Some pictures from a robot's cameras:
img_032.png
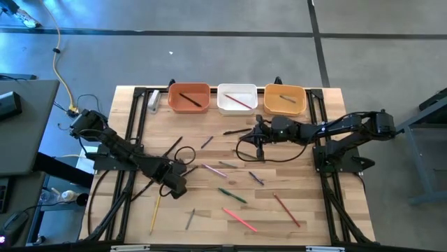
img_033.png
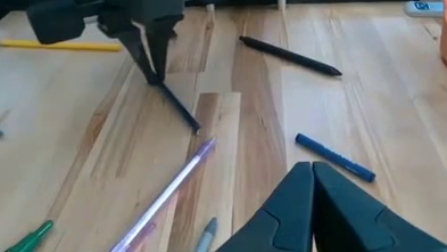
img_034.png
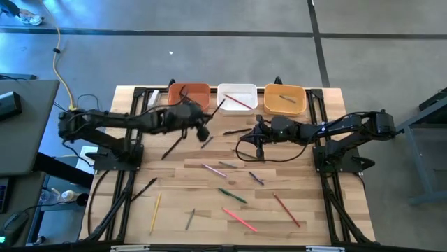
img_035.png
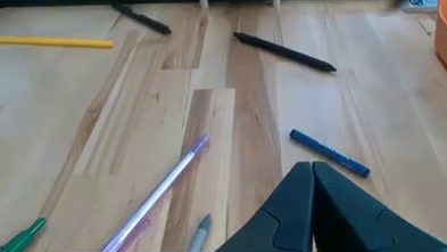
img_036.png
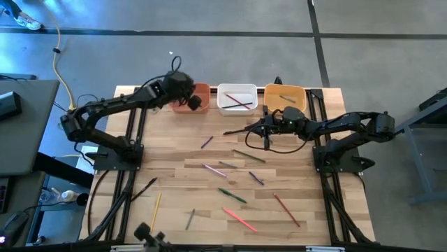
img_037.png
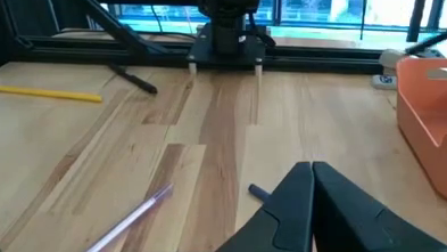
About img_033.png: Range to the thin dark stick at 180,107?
It's roughly 37.9cm from the lens.
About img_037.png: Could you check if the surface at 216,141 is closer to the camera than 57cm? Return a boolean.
true
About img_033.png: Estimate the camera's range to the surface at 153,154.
33.8cm or so.
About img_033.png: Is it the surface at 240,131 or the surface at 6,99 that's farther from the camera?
The surface at 6,99 is more distant.
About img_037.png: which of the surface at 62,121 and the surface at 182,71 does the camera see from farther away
the surface at 182,71
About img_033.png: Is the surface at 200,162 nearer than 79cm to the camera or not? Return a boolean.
true
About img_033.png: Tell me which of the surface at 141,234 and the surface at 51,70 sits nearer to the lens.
That's the surface at 141,234.
